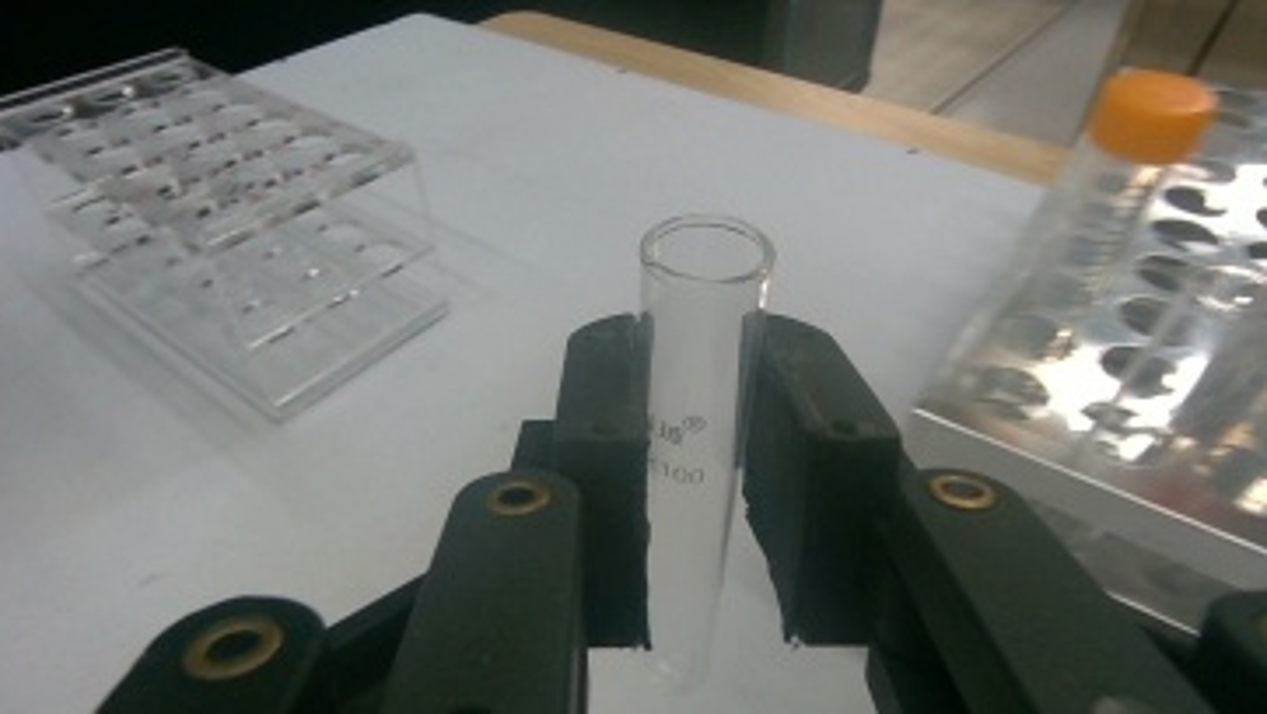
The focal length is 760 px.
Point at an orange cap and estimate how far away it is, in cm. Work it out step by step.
Location: (1156, 106)
Opposite edges: (1138, 162), (1166, 76)
Span in the image = √((1166 − 1138)² + (162 − 76)²) = 90 px
Actual span ≈ 1.9 cm
Depth = focal length × actual span / span in the image = 760 × 1.9 / 90 = 16.0 cm
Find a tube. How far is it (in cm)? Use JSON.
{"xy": [705, 253], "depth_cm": 9.9}
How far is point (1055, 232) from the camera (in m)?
0.22
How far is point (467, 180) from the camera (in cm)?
39.3
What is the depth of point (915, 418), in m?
0.17
